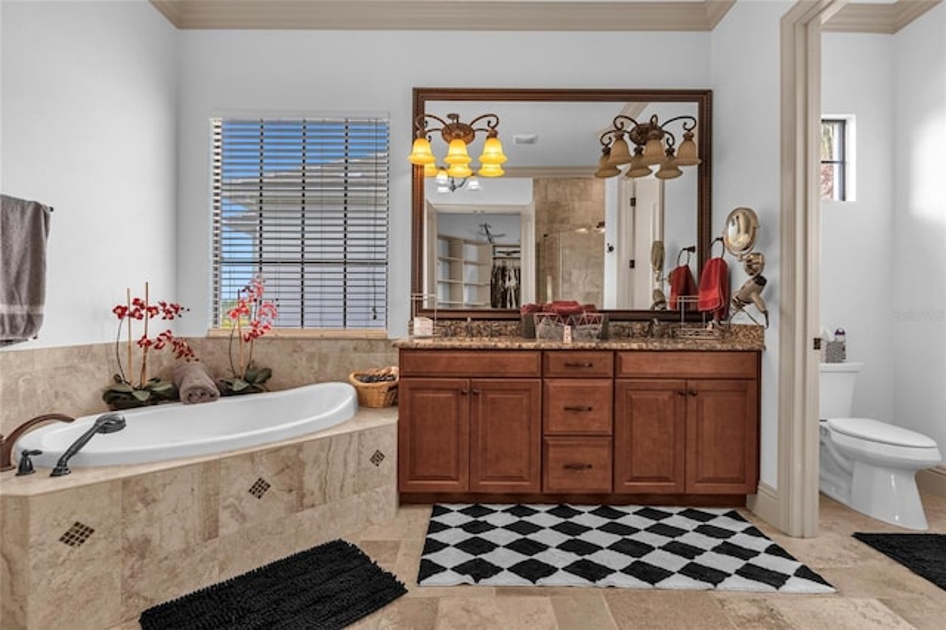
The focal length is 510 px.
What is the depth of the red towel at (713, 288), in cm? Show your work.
Edge pixels: (719, 256), (714, 318)
Actual size ≈ 34.5 cm
Size in the image = sqrt((719 - 714)^2 + (318 - 256)^2) = 62 px
Depth = focal length * actual size / size in the image = 510 * 34.5 / 62 = 283.8 cm
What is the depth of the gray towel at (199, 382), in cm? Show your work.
Edge pixels: (176, 385), (216, 385)
Actual size ≈ 22.1 cm
Size in the image = 216 - 176 = 40 px
Depth = focal length * actual size / size in the image = 510 * 22.1 / 40 = 281.8 cm
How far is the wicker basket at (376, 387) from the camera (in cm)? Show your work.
Edge pixels: (348, 380), (398, 380)
Actual size ≈ 27.4 cm
Size in the image = 398 - 348 = 50 px
Depth = focal length * actual size / size in the image = 510 * 27.4 / 50 = 279.5 cm
